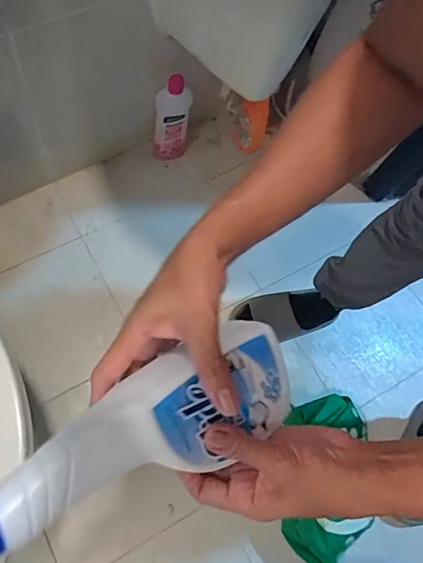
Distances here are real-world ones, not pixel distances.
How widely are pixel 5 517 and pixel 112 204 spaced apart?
836 millimetres

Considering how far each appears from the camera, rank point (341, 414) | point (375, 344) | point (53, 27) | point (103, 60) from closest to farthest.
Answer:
point (53, 27)
point (103, 60)
point (341, 414)
point (375, 344)

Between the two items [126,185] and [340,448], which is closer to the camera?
[340,448]

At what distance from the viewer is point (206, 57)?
0.697 meters

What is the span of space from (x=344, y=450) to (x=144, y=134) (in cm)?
88.1

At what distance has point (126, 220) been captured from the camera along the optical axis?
38.89 inches

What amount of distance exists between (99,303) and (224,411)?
26.12 inches

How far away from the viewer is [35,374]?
0.807m

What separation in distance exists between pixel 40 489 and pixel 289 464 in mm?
158

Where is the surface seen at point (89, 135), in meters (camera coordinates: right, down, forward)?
(-0.284, -0.329, 0.917)

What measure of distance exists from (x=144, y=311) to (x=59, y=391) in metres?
0.619

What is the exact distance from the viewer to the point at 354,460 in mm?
311

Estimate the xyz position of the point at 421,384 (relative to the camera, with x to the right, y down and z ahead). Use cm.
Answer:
(40.7, 20.5, 96.6)

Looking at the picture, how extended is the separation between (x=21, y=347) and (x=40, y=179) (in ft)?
1.320

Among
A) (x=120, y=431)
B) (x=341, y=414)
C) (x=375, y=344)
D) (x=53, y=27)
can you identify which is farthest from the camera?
(x=375, y=344)

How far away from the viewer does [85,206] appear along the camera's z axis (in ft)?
3.179

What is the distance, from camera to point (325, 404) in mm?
871

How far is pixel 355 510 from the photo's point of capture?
0.301 m

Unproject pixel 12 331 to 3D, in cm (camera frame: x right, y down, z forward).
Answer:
(-41.2, 10.0, 82.5)

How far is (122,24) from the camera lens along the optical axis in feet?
2.272

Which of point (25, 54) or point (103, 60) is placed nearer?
point (25, 54)

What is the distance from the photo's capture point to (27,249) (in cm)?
90.1

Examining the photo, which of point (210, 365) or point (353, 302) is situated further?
point (353, 302)
